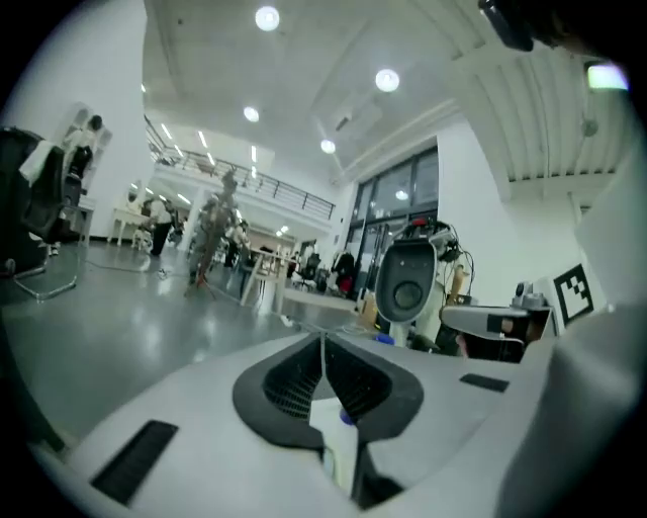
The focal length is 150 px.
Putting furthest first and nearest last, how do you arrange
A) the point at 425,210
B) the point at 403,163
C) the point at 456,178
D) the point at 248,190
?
the point at 248,190
the point at 403,163
the point at 425,210
the point at 456,178

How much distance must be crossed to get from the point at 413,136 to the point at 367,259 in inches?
164.52

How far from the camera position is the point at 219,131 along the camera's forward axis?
15.312ft

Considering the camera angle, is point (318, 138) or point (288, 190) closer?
point (318, 138)

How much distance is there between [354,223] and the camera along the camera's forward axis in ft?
18.770

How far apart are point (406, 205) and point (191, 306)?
196.68 inches

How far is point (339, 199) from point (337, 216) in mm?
901

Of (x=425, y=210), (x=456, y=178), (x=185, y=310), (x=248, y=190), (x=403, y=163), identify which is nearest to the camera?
(x=185, y=310)

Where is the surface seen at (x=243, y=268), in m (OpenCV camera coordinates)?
(-1.278, 0.157, 2.293)

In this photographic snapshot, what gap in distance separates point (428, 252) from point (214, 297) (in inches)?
92.26

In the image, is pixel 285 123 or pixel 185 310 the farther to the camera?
pixel 285 123

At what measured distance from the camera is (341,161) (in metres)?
5.845

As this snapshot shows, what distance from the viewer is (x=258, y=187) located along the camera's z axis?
5889 mm

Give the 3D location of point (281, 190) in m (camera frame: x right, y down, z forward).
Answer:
(-1.782, -2.967, 6.191)

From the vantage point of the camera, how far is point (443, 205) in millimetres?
2457

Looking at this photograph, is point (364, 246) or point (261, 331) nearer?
point (261, 331)

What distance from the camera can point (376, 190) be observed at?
5.231 meters

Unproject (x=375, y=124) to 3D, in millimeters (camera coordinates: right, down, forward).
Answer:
(1722, -4363, 3871)

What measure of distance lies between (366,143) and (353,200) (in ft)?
7.527

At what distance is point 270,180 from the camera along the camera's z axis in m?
6.031

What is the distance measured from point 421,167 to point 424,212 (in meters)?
1.678

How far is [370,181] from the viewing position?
5683 millimetres

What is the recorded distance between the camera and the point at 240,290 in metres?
2.446
